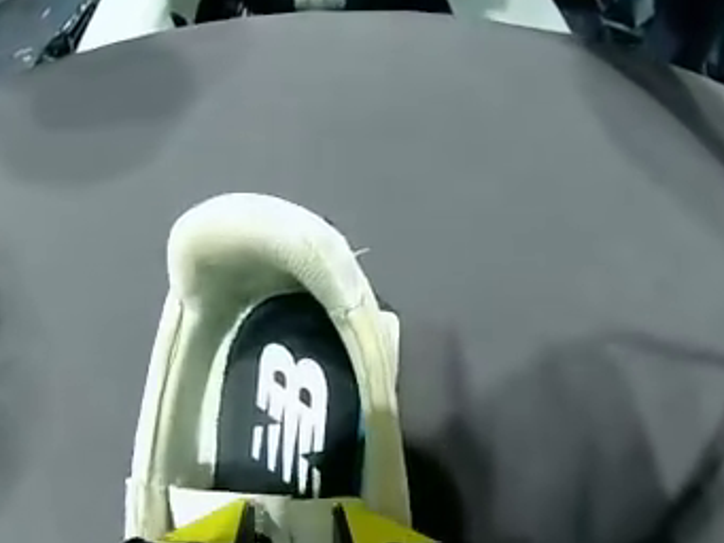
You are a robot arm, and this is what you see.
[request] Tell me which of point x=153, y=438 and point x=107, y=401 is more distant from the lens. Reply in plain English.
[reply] Between point x=107, y=401 and point x=153, y=438, the one that lies farther from the camera is point x=107, y=401.
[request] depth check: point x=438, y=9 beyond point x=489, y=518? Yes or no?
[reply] Yes.
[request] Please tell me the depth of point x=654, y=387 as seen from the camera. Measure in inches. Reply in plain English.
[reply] In camera coordinates, point x=654, y=387 has a depth of 8.3 in.
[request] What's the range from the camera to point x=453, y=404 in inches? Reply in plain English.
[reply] The image puts point x=453, y=404 at a depth of 8.0 in.
